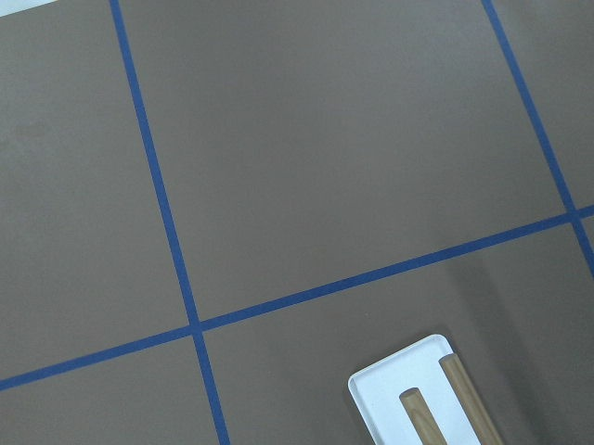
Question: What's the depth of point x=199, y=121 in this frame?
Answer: 463 mm

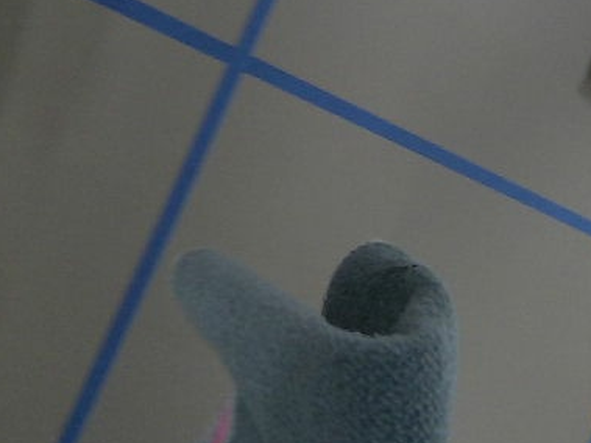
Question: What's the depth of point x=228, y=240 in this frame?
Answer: 413 mm

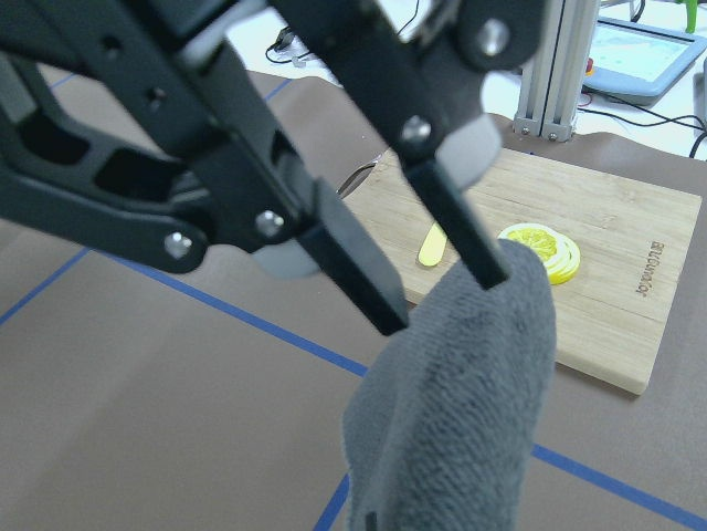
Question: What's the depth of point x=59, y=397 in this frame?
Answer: 452 mm

